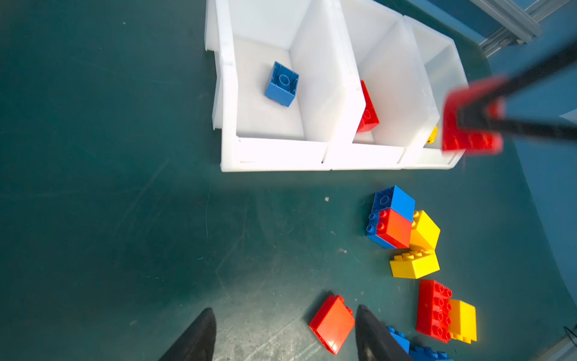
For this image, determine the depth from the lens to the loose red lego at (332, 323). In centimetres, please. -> 20.0 centimetres
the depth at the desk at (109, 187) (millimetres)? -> 163 millimetres
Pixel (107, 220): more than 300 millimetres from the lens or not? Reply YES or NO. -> NO
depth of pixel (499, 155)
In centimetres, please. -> 46.1 centimetres
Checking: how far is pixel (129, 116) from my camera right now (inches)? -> 7.1 inches
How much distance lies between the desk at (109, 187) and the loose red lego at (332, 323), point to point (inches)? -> 9.0 inches
